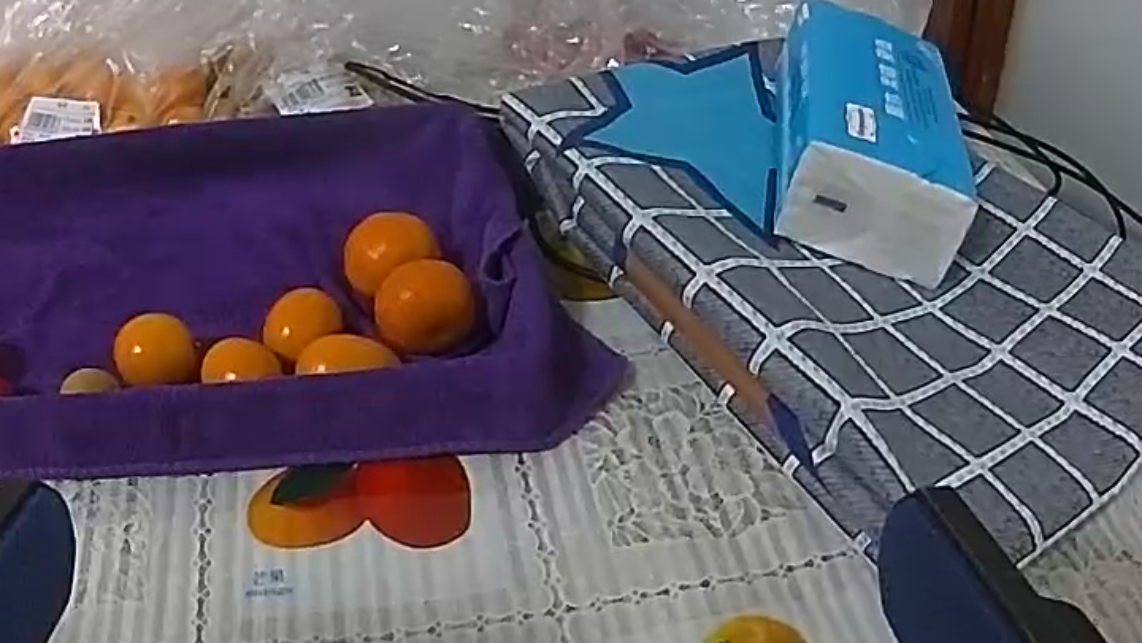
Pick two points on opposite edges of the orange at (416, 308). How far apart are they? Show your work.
Physical span: about 4.3 cm
Edges: (373, 318), (475, 295)
Span in the image = sqrt((475 - 373)^2 + (318 - 295)^2) = 105 px
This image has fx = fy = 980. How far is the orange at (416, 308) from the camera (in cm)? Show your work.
Depth = focal length * physical span / span in the image = 980 * 4.3 / 105 = 40.1 cm
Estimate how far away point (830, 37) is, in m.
0.479
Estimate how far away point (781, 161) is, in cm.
47.0
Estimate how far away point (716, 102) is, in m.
0.517
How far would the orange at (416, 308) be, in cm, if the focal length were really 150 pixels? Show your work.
Depth = focal length * physical span / span in the image = 150 * 4.3 / 105 = 6.1 cm
